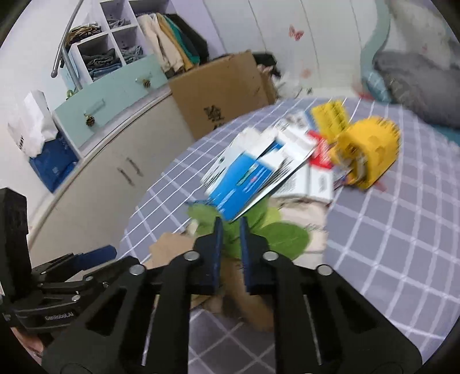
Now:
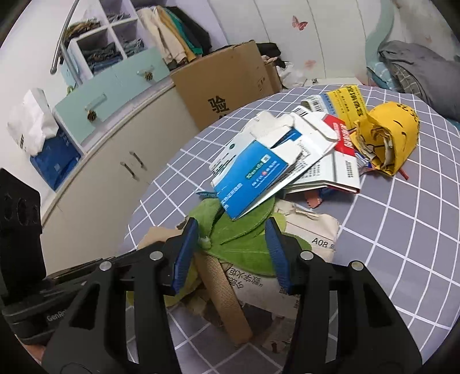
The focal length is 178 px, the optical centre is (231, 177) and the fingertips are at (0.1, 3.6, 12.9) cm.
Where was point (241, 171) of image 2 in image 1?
[232, 179]
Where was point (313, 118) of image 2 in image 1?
[296, 132]
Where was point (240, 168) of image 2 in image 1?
[231, 177]
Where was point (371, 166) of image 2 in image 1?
[345, 180]
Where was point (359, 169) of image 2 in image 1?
[335, 182]
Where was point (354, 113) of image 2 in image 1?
[337, 128]
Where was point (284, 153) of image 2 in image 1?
[270, 161]
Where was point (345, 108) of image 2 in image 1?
[328, 122]
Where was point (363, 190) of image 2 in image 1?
[338, 201]
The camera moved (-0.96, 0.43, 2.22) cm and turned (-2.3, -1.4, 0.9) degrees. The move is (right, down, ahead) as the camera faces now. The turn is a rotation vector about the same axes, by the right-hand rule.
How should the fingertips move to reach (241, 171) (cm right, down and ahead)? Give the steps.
Match in image 1: (232, 179)
Lens distortion: small
With the camera's turn undone = (232, 179) rotated by (2.3, 1.4, -0.9) degrees = (236, 172)
Shift in x = 236 - 241 = -5 px, too small to triangulate
Depth ~ 14.3 cm
Right of the camera = (x - centre x) * depth / focal length = (241 - 231) * 14.3 / 178 = 0.8 cm
Down from the camera = (y - centre y) * depth / focal length = (171 - 177) * 14.3 / 178 = -0.5 cm
Offset = (right, down, depth) - fingertips = (0.8, -0.5, 14.3) - (0.1, 3.6, 12.9) = (0.7, -4.1, 1.4) cm
Between the fingers? no
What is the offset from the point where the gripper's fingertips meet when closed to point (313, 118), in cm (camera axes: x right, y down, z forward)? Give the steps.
Match in image 1: (296, 132)
Lens distortion: too large to triangulate
Depth ~ 14.1 cm
Right of the camera ~ 7.3 cm
Down from the camera ~ -5.3 cm
Offset = (right, down, depth) - fingertips = (7.3, -5.3, 14.1) - (0.1, 3.6, 12.9) = (7.2, -8.9, 1.2) cm
Between the fingers? no
